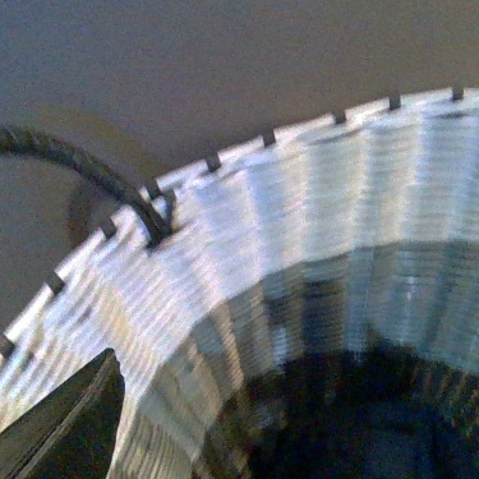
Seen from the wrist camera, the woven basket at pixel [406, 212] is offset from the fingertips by 0.078 m to the right.
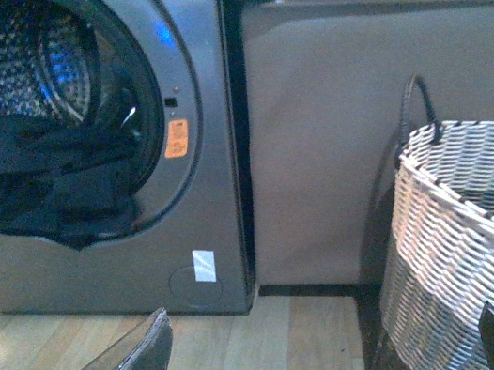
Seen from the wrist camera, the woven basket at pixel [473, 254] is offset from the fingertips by 0.172 m to the right.
